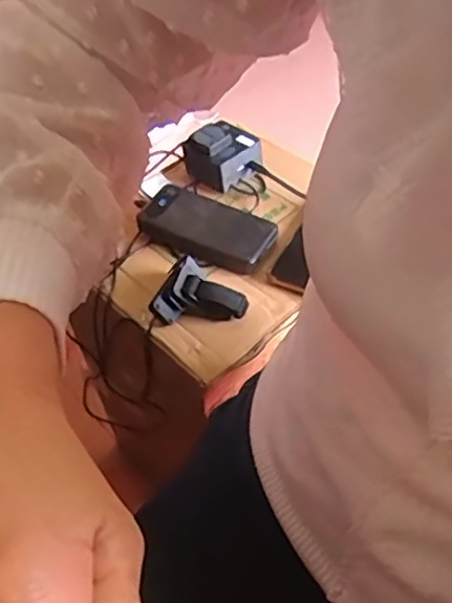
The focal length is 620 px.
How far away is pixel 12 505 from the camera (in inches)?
6.48

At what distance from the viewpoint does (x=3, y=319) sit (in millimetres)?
219

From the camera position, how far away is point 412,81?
20.5 cm

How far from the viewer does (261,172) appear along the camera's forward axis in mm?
793

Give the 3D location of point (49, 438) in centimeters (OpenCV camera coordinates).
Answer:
(-5.5, 4.3, 19.2)

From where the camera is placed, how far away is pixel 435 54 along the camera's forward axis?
19.8 centimetres

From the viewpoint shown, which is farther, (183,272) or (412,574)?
(183,272)

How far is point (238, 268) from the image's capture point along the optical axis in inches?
27.33

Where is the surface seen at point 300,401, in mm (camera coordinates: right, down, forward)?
(45, 60, 373)

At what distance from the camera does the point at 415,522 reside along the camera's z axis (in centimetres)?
29.2

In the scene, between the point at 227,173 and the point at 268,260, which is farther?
the point at 227,173

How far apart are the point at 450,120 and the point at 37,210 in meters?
0.159

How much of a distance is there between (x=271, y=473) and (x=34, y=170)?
239 millimetres

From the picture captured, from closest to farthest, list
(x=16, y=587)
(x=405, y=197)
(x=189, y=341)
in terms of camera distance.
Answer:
1. (x=16, y=587)
2. (x=405, y=197)
3. (x=189, y=341)

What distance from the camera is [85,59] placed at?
29.0 centimetres

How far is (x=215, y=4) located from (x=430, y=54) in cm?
10.8

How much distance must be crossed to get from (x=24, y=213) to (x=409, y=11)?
0.158 metres

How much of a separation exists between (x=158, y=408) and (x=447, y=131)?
2.095ft

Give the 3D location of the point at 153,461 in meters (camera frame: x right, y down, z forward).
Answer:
(-0.091, 0.202, 0.772)

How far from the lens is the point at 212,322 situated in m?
0.650

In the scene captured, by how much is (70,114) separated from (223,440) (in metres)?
0.290

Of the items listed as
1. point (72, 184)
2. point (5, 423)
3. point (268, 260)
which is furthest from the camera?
point (268, 260)

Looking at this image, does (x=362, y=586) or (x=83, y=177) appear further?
(x=362, y=586)
